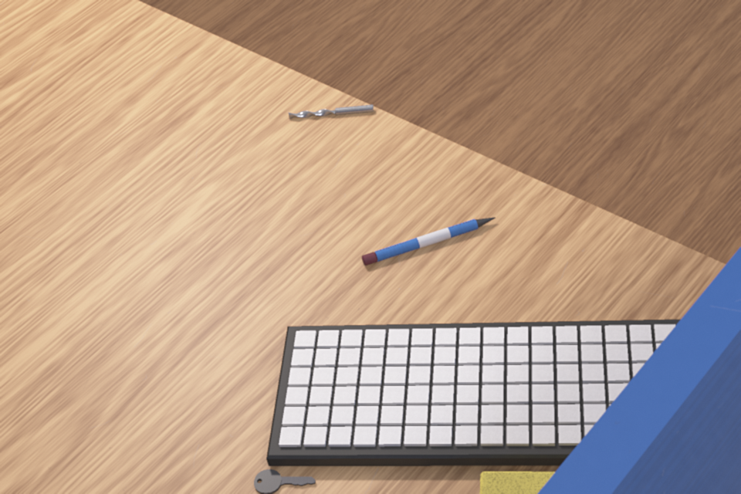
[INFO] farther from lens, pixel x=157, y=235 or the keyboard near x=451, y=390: pixel x=157, y=235
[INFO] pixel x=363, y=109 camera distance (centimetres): 125
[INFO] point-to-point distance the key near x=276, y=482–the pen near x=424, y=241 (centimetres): 26
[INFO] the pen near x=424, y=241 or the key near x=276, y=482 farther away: pen
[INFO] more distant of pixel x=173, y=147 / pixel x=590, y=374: pixel x=173, y=147
